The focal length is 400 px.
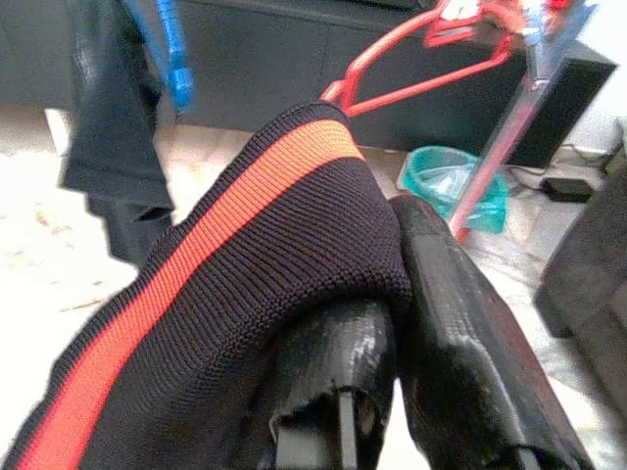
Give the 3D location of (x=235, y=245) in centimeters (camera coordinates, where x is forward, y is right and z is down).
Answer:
(7.4, -1.5, 0.3)

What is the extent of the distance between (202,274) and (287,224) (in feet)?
0.07

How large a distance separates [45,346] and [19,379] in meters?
0.07

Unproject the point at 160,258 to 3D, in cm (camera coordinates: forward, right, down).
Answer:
(9.0, -3.5, 0.6)

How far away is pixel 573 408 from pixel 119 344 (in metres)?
1.14

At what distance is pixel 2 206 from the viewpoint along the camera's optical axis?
3.554 feet

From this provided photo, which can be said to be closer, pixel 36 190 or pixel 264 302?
pixel 264 302

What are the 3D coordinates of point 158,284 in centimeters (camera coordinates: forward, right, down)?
(8.8, -3.5, 1.2)

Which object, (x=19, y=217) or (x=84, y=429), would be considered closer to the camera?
(x=84, y=429)

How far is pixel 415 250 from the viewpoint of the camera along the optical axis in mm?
70

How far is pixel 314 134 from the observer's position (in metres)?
0.08

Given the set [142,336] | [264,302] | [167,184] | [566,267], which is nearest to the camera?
[264,302]

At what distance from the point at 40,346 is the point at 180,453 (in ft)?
3.18

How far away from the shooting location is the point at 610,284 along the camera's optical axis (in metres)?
0.88

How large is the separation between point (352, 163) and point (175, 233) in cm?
4.2

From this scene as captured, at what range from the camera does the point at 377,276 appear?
0.06 m

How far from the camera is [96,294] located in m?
0.94

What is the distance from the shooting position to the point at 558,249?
1.05 meters

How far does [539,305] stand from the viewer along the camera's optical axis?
3.699 ft

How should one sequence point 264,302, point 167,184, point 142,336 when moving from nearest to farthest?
point 264,302
point 142,336
point 167,184

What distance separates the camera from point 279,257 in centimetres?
6.6

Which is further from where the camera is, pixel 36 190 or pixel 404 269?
pixel 36 190
